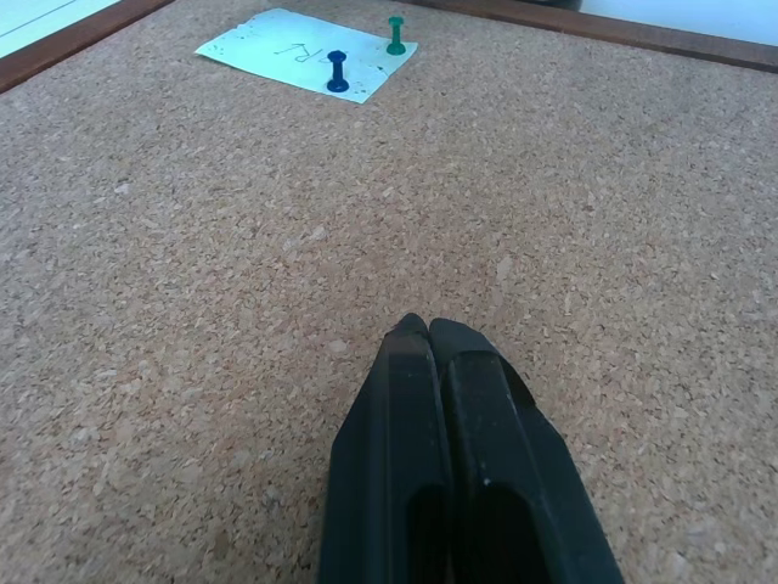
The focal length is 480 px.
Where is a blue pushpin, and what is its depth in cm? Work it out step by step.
Location: (337, 72)
Endpoints: (337, 50), (337, 91)
Size in the image = 91 − 50 = 41 px
Physical size ≈ 1.5 cm
Depth = focal length × physical size ÷ size in the image = 480 × 1.5 ÷ 41 = 17.6 cm
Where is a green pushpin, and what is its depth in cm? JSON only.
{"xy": [395, 34], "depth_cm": 19.7}
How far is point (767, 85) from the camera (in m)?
0.181
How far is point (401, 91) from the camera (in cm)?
17.7
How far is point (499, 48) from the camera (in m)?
0.199
